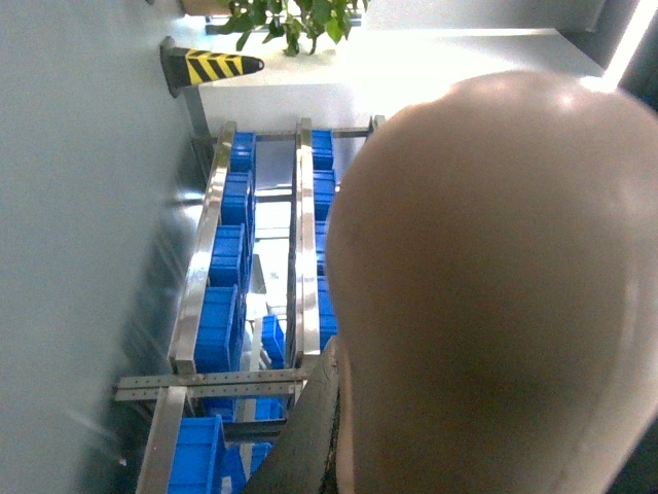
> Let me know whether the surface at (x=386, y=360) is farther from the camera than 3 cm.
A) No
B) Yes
B
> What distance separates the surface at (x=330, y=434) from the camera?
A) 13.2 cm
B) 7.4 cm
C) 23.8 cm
B
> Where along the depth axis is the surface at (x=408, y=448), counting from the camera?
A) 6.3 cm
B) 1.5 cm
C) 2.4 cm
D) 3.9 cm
A
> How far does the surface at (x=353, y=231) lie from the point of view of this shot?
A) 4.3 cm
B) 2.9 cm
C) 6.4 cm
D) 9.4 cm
C
